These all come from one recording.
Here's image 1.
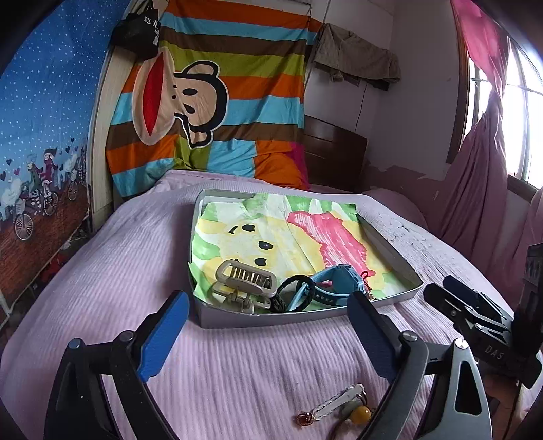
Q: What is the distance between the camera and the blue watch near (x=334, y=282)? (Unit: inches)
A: 9.8
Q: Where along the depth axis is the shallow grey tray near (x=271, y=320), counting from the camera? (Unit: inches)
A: 7.2
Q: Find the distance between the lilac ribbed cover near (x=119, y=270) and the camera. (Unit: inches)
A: 6.7
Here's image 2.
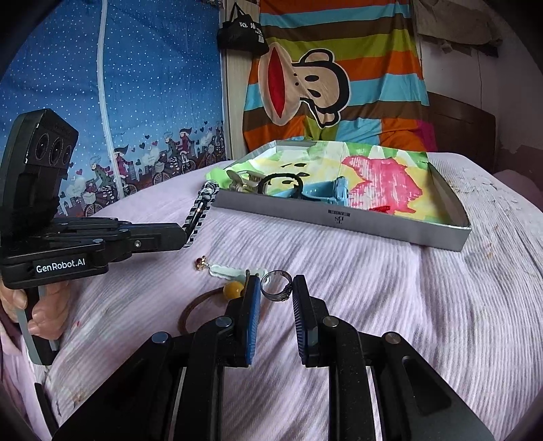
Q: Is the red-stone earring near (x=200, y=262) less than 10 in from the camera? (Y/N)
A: Y
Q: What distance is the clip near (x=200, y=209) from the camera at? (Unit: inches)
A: 6.3
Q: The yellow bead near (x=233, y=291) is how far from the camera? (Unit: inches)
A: 6.2
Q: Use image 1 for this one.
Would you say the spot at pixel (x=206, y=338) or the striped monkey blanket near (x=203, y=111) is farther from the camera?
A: striped monkey blanket near (x=203, y=111)
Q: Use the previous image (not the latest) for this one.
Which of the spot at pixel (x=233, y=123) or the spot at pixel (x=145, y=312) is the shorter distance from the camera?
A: spot at pixel (x=145, y=312)
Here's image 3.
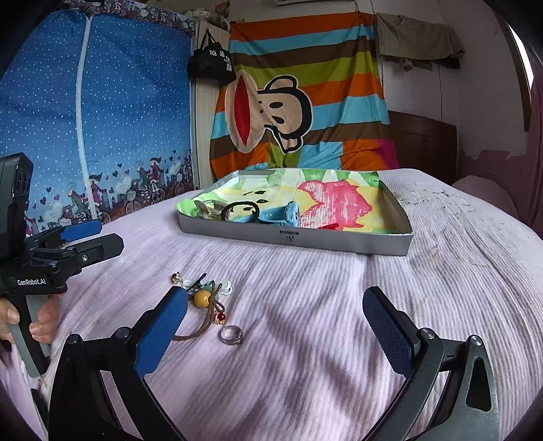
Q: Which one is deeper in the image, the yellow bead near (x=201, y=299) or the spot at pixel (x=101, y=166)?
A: spot at pixel (x=101, y=166)
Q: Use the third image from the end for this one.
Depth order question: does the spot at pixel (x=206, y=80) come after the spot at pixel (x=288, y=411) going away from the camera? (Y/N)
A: Y
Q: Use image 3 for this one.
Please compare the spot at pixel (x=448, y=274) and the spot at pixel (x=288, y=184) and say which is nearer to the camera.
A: spot at pixel (x=448, y=274)
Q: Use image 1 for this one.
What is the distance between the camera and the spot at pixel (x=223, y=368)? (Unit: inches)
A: 5.6
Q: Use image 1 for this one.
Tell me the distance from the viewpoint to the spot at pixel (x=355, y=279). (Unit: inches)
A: 9.0
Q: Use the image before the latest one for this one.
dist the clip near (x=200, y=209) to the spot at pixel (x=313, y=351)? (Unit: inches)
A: 5.2
